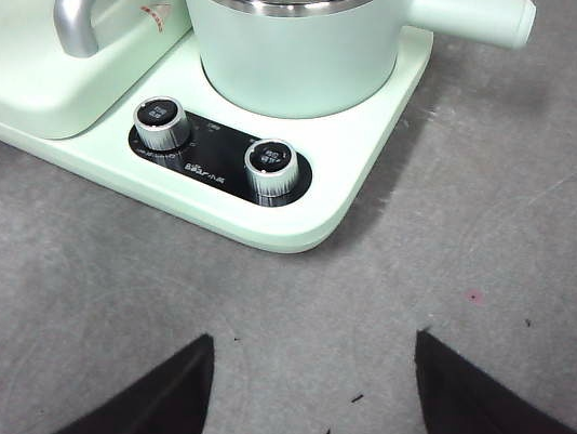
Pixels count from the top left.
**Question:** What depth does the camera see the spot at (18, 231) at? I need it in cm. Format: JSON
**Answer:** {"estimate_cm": 37.5}

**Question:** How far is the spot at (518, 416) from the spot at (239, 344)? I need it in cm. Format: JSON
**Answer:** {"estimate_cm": 25.2}

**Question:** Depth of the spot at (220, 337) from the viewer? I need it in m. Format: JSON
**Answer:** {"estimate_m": 0.319}

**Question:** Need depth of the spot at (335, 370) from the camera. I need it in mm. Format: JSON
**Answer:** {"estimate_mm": 303}

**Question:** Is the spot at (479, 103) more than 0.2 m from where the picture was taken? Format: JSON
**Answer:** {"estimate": true}

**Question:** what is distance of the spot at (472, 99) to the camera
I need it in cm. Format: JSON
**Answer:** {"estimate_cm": 43.5}

